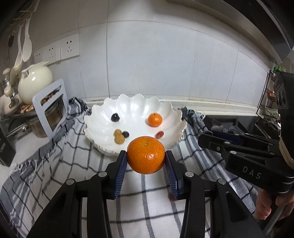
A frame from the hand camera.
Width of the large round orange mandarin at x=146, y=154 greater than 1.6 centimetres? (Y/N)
Y
